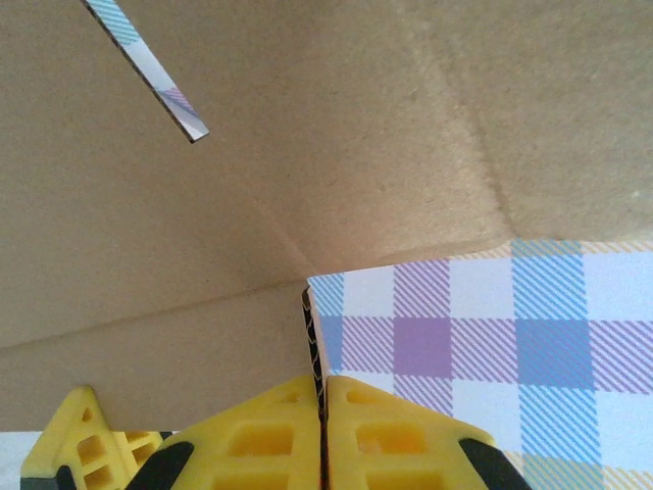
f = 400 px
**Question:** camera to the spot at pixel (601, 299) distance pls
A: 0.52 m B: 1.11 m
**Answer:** A

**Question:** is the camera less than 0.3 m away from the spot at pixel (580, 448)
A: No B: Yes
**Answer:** A

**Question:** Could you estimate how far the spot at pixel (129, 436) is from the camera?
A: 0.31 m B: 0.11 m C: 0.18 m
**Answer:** C

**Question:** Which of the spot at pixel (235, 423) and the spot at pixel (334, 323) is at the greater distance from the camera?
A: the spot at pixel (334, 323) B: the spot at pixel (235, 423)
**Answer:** A

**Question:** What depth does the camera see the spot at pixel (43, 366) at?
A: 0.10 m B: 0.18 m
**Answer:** B

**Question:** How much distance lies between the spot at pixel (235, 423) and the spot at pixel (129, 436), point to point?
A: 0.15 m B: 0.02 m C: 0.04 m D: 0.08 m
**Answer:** A

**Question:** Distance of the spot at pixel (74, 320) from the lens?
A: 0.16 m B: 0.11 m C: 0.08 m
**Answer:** A

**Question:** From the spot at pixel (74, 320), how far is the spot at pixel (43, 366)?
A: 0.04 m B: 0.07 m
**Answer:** A

